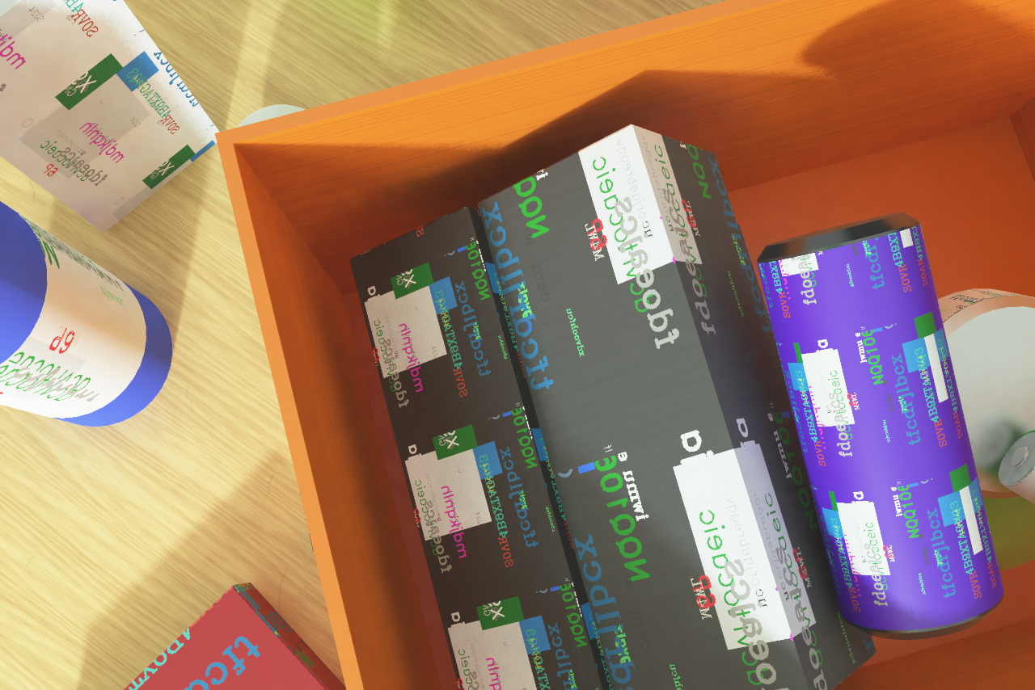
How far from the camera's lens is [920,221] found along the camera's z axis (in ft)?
1.86

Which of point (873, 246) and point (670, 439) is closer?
point (873, 246)

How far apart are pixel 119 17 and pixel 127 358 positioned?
0.506 ft

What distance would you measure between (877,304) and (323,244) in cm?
24.4

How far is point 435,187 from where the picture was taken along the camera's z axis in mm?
440

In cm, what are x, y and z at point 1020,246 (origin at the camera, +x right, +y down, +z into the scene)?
(26.5, -5.2, 56.4)

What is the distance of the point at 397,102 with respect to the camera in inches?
13.80

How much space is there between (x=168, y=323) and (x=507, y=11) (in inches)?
9.84

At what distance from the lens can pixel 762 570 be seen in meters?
0.34

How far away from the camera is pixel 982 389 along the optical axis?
433 millimetres

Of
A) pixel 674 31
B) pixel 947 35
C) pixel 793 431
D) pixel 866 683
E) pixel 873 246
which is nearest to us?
pixel 873 246

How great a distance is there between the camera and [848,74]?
1.452 feet

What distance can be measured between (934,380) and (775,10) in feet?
0.44

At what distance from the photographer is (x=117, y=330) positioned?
48.2cm

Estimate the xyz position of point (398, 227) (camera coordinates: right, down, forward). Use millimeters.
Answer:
(-53, -52, 476)

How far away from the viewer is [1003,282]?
56.0 centimetres

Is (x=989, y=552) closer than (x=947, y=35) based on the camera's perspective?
Yes
